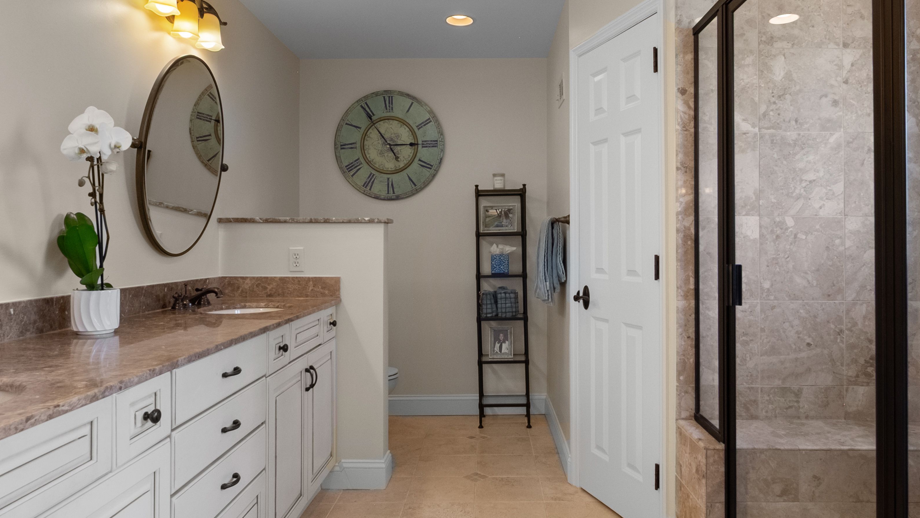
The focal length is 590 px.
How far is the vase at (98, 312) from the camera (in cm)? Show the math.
Edge pixels: (70, 312), (119, 312)
Physical size ≈ 14.5 cm
Apparent size = 119 - 70 = 49 px
Depth = focal length * physical size / apparent size = 590 * 14.5 / 49 = 174.6 cm
